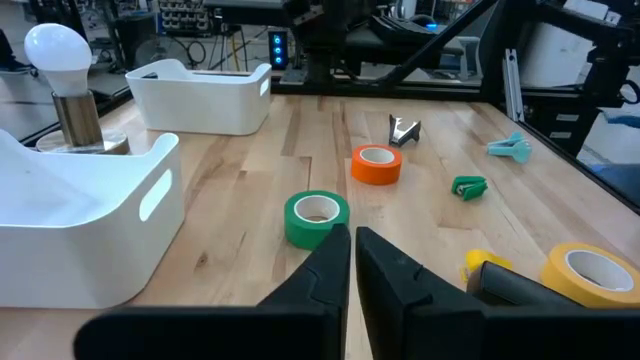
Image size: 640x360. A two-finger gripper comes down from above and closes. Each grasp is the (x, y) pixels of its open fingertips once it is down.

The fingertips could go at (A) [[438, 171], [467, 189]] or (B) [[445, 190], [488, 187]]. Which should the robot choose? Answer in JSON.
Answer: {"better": "B", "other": "finger_hits_object"}

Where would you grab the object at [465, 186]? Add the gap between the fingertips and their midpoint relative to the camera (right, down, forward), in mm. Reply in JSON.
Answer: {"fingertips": [[448, 178], [488, 202]], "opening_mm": 57, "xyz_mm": [169, 8, 378]}

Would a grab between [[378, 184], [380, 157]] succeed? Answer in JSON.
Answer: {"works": true}

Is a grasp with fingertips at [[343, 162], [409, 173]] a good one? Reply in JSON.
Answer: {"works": true}

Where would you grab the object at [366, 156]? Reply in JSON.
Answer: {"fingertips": [[343, 165], [407, 174]]}

